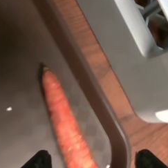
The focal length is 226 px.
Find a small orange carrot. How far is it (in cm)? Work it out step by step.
Pixel: (70, 139)
Edge pixels: (56, 140), (80, 129)
Span in pixels = √((80 - 56)² + (140 - 129)²) = 26 px
Actual span ≈ 2.3 cm
Distance = focal length · actual span / span in pixels = 226 · 2.3 / 26 = 20.0 cm
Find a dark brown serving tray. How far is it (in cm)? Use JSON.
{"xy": [107, 124], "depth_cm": 22.7}
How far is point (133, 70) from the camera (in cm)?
21.4
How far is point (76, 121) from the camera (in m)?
0.207
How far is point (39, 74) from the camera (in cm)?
21.6
